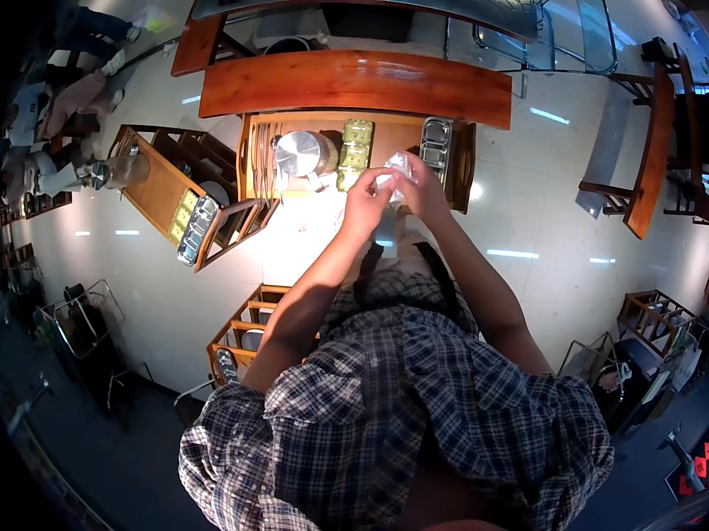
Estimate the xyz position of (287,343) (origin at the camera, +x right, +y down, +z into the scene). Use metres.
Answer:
(-0.105, 0.121, 0.402)

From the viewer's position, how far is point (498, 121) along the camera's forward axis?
77.5cm

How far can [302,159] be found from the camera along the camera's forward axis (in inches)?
19.37

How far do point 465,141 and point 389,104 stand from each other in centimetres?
32.0

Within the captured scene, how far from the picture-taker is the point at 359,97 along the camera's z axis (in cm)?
79.7

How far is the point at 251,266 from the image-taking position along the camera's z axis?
5.046 ft

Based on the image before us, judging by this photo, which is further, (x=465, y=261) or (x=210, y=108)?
(x=210, y=108)

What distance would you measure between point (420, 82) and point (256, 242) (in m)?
1.17

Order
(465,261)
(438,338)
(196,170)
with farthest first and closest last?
(196,170)
(465,261)
(438,338)

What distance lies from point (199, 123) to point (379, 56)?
1.13 m

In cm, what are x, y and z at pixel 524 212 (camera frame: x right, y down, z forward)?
(99.9, -31.0, 135.3)

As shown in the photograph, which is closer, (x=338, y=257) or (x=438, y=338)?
(x=438, y=338)

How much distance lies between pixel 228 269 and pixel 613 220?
278.2 cm

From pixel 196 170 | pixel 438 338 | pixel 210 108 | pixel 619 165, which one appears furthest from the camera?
pixel 619 165

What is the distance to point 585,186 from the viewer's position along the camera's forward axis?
124.1 centimetres

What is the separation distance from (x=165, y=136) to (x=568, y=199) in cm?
230.7

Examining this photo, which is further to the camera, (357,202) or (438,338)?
(357,202)

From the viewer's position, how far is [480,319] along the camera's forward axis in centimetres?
38.8

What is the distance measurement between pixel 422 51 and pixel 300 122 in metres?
0.96

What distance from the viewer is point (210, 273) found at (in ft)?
5.15

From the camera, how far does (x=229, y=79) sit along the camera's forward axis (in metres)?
0.80

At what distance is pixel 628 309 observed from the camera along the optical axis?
1.56 m

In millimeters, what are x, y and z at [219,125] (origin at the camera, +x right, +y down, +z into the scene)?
(-800, -789, 1272)
